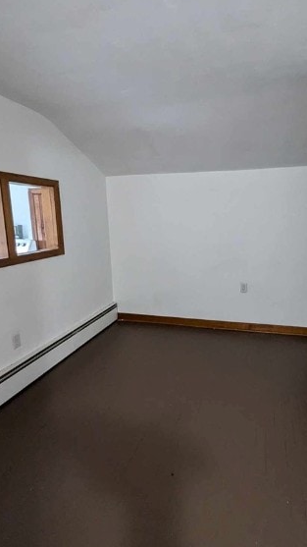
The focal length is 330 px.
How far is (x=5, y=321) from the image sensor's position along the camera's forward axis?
8.04ft

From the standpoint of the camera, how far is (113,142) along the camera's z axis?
3.05 meters

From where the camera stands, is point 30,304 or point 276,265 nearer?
point 30,304

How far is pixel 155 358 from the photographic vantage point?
3.04 meters

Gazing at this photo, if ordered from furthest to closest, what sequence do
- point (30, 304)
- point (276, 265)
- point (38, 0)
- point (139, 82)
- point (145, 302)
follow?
point (145, 302) → point (276, 265) → point (30, 304) → point (139, 82) → point (38, 0)

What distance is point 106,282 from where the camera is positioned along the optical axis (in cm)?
391

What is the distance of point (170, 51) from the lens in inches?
69.1

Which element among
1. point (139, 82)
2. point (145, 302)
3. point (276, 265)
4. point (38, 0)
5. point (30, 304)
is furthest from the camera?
point (145, 302)

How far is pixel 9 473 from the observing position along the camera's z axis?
181 centimetres

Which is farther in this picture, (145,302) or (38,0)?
(145,302)

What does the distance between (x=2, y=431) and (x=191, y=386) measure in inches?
51.9

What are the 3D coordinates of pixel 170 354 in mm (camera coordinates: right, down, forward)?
(165, 764, 3120)

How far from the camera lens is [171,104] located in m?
2.36

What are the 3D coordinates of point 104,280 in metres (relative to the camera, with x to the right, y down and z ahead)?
(-0.56, 0.08, 3.86)

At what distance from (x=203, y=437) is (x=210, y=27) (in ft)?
7.23

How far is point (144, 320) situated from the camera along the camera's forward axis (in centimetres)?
401

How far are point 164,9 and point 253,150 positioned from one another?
1.66 meters

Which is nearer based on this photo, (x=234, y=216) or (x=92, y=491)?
(x=92, y=491)

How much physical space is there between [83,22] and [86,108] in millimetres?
968

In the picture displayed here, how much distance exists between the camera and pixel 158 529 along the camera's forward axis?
143 centimetres

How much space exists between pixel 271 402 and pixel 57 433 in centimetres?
144

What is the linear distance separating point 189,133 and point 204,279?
155cm

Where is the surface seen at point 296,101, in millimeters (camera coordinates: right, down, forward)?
(990, -1182, 2199)
